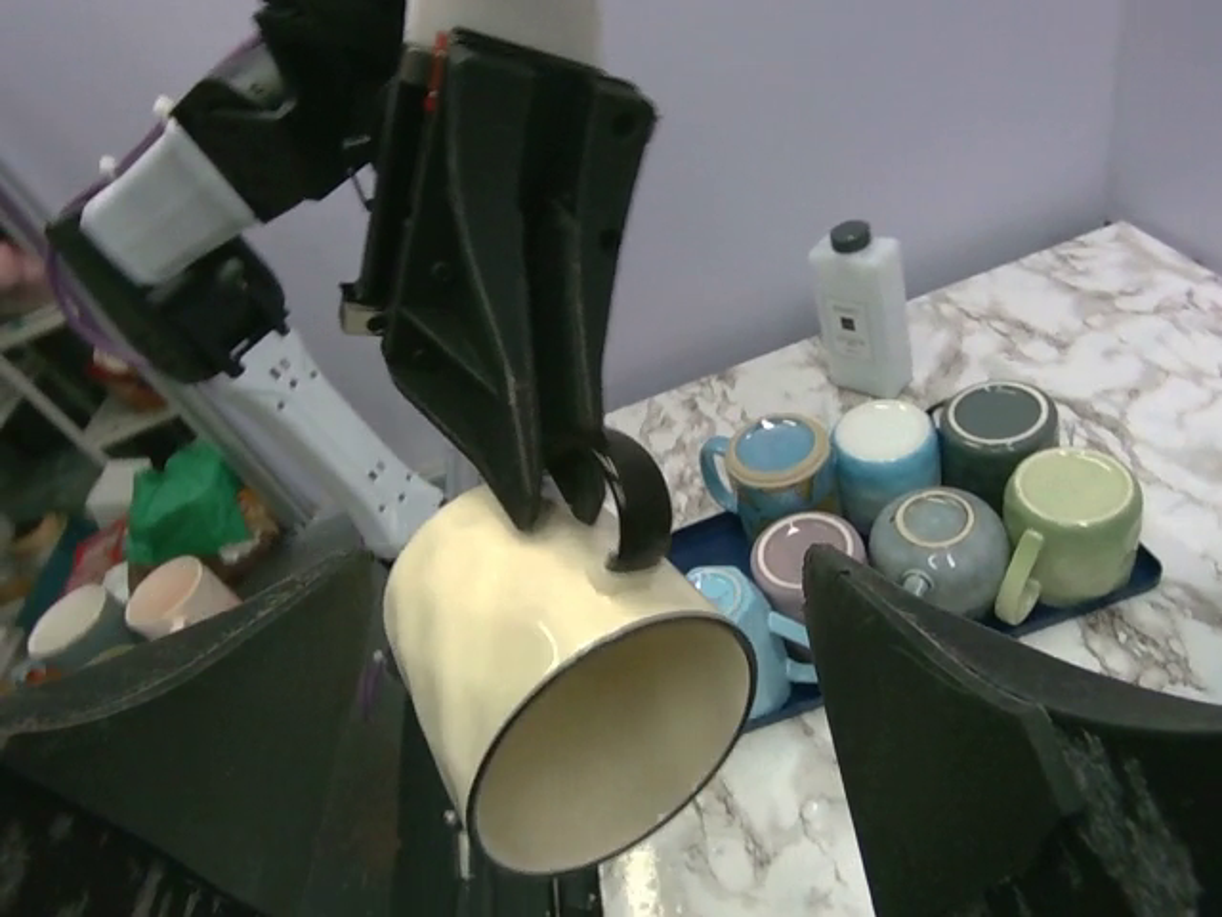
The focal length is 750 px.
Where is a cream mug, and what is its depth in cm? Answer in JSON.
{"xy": [583, 692], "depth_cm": 24.0}
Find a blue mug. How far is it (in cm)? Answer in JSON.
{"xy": [732, 593], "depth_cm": 51.8}
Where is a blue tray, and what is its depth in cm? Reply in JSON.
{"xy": [715, 543], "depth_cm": 69.8}
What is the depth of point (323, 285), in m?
0.797
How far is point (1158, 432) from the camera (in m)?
0.625
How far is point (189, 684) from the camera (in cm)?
8.5
